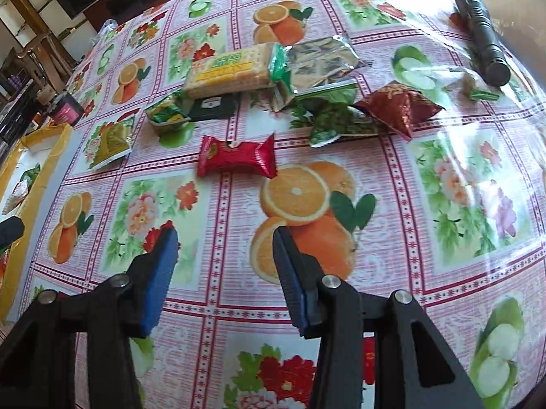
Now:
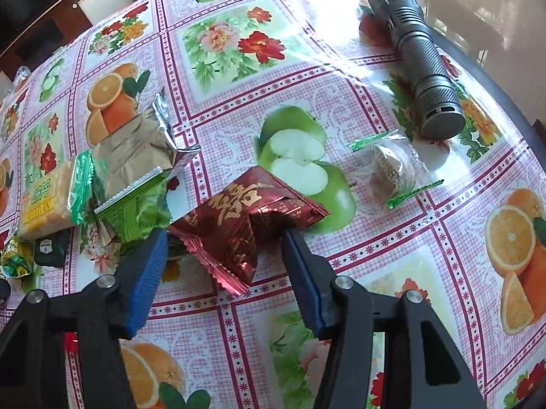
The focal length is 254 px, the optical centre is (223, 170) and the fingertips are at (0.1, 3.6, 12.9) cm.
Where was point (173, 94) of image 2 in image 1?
[334, 23]
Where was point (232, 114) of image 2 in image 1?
[376, 42]
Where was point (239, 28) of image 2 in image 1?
out of view
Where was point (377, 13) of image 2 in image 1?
[460, 10]
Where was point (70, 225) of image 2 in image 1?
[253, 86]
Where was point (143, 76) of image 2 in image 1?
[307, 10]
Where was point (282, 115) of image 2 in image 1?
[406, 49]
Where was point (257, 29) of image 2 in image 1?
[387, 1]
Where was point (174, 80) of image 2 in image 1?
[333, 16]
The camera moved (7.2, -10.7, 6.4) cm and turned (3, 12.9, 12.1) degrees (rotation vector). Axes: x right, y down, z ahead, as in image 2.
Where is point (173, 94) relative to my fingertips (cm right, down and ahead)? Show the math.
In image 1: (334, 23)
Lens distortion: too large to triangulate
Depth ≈ 18.9 cm
Right of the camera ≈ -3.9 cm
Down from the camera ≈ -6.0 cm
Offset = (right, down, depth) − fingertips = (-3.9, -6.0, 18.9) − (0.1, 3.6, 12.9) = (-4.0, -9.6, 6.0) cm
Between the fingers? no
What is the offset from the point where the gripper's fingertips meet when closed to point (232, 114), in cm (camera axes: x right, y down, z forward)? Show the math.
In image 1: (376, 42)
Lens distortion: too large to triangulate
Depth ≈ 17.0 cm
Right of the camera = (x − centre x) × depth / focal length = (232 − 223) × 17.0 / 254 = 0.6 cm
Down from the camera = (y − centre y) × depth / focal length = (114 − 170) × 17.0 / 254 = -3.7 cm
Offset = (right, down, depth) − fingertips = (0.6, -3.7, 17.0) − (0.1, 3.6, 12.9) = (0.5, -7.3, 4.1) cm
Between the fingers? no
